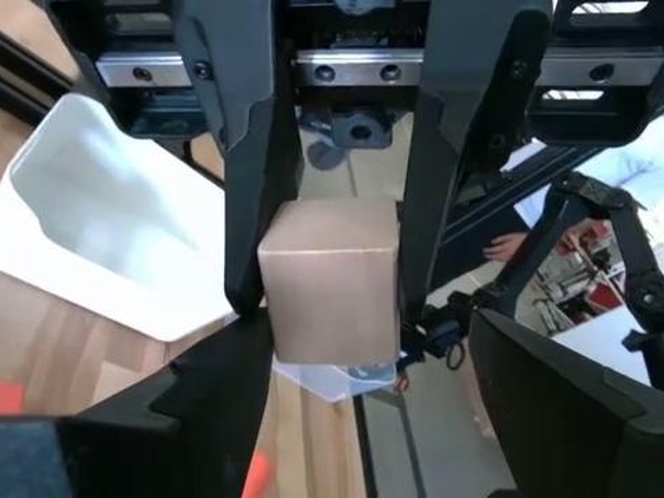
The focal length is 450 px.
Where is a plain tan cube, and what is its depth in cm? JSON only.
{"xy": [328, 248], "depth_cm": 9.7}
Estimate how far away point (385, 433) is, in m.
2.009
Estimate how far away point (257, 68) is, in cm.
10.8
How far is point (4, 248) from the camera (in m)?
0.312
